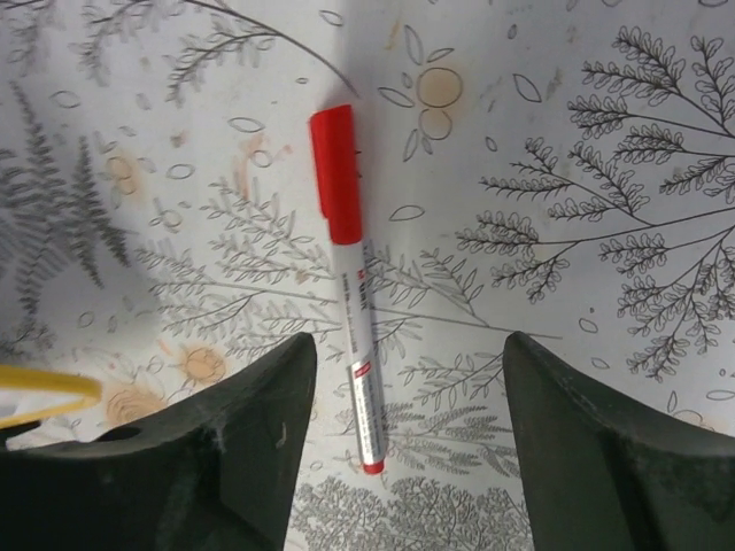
### I'd like the distance from the camera to point x=401, y=255.
165 mm

### Which has the larger distance to the camera, the red-capped marker at x=351, y=277 or point x=726, y=109?
the red-capped marker at x=351, y=277

### Is it more than 90 mm from the camera to point x=262, y=57?
yep

### I'm wondering how far point x=262, y=57 is from the red-capped marker at x=351, y=277.
73 mm

### Of point x=450, y=400 and point x=508, y=45, which one is farther from the camera?
point x=450, y=400

### Depth ordering question: point x=543, y=187 in front of point x=351, y=390 relative to the camera?
yep

### distance point x=401, y=255 and point x=543, y=187
50 mm

### Can you measure point x=450, y=400 to point x=726, y=109?
126 mm

